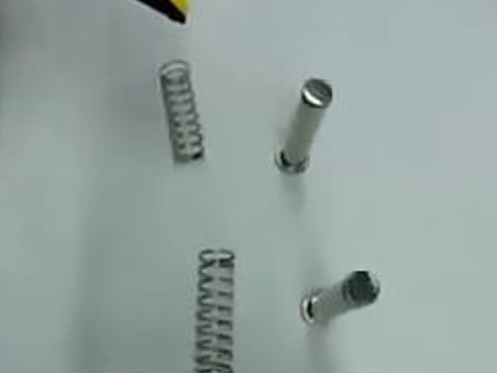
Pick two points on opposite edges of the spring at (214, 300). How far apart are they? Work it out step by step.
Physical size ~ 5.2 cm
Endpoints: (213, 372), (216, 250)
Size in the image = sqrt((216 - 213)**2 + (372 - 250)**2) = 122 px
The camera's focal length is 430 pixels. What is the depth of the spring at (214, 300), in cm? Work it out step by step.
Distance from the camera = focal length * physical size / size in the image = 430 * 5.2 / 122 = 18.3 cm
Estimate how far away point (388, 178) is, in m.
0.20
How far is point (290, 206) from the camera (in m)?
0.20
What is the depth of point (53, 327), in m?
0.17
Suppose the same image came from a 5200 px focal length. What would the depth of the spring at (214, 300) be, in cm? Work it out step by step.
Distance from the camera = focal length * physical size / size in the image = 5200 * 5.2 / 122 = 221.6 cm
